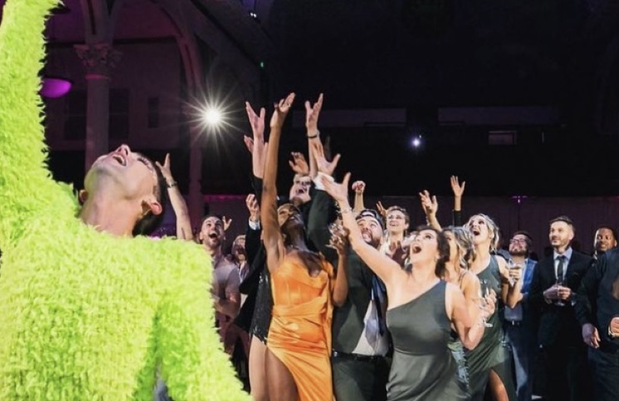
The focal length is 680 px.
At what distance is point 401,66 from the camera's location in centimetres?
1778

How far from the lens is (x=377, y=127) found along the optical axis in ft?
55.3

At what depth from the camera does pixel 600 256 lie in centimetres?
447

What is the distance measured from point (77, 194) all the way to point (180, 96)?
14.1 metres

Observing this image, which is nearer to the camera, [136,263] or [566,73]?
[136,263]

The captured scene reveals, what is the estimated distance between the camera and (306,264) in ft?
10.9

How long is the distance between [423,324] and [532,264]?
2491mm

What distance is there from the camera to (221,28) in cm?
1447

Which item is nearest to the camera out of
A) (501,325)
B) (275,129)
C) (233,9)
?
(275,129)

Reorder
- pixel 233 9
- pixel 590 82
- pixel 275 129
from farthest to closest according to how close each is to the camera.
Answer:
pixel 590 82, pixel 233 9, pixel 275 129

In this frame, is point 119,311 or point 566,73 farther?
point 566,73

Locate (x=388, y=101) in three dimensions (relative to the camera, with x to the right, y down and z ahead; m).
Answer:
(2.08, -2.61, 17.79)

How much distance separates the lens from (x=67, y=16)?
12.4 m

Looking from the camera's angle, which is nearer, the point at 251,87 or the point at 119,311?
the point at 119,311

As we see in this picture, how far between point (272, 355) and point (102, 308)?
7.00 ft

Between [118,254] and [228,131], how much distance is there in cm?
1545

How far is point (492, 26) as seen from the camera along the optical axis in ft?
57.1

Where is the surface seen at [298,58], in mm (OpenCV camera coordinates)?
(-299, -3777, 18067)

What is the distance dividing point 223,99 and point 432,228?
13327mm

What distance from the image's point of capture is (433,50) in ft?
57.9

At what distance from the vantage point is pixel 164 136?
610 inches

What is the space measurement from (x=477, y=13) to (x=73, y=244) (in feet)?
57.7

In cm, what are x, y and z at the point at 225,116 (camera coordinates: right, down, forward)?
(-199, -199, 1607)
